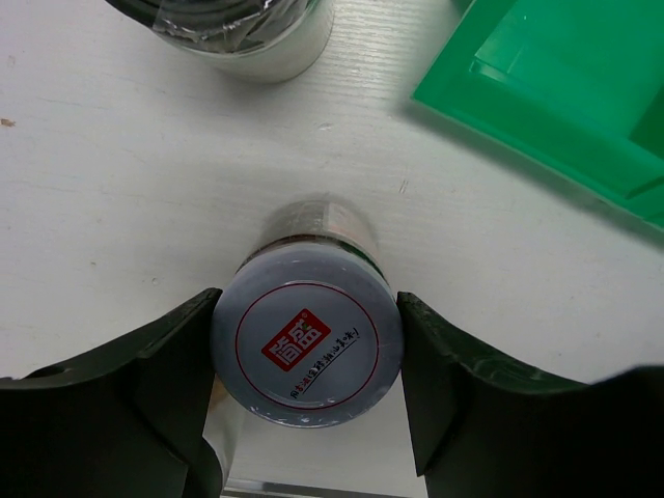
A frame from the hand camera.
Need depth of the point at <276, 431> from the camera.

25.2 centimetres

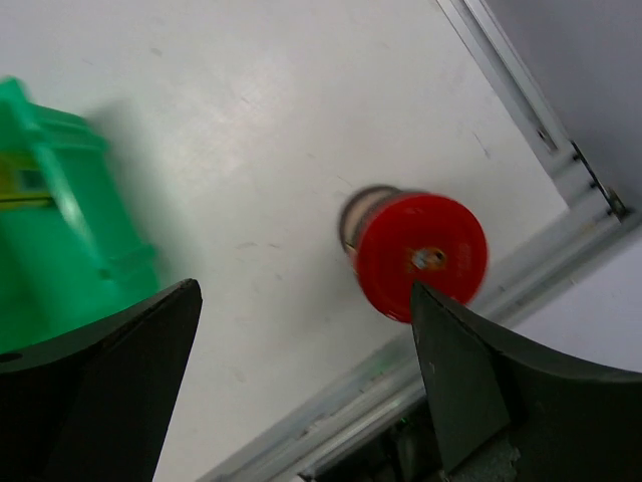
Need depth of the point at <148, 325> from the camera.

10.5 centimetres

